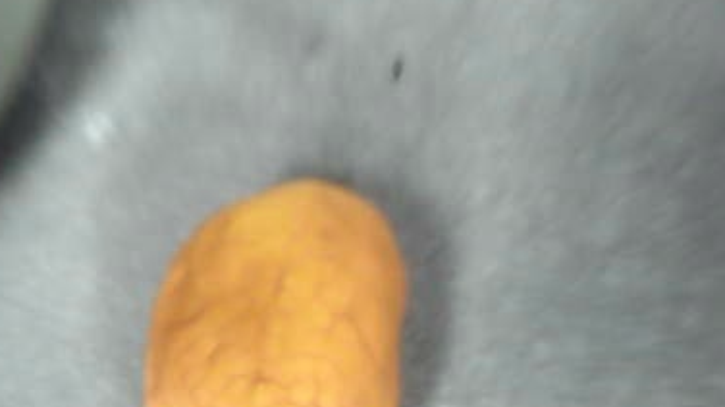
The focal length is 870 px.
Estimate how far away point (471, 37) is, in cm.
23.9
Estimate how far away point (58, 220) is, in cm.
25.2
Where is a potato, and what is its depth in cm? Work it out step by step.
Position in the image: (272, 375)
Opposite edges: (145, 379), (399, 393)
Size in pixels = √((399 - 145)² + (393 - 379)²) = 254 px
Physical size ≈ 5.6 cm
Distance from the camera = focal length × physical size / size in pixels = 870 × 5.6 / 254 = 19.2 cm
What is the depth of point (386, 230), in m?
0.203
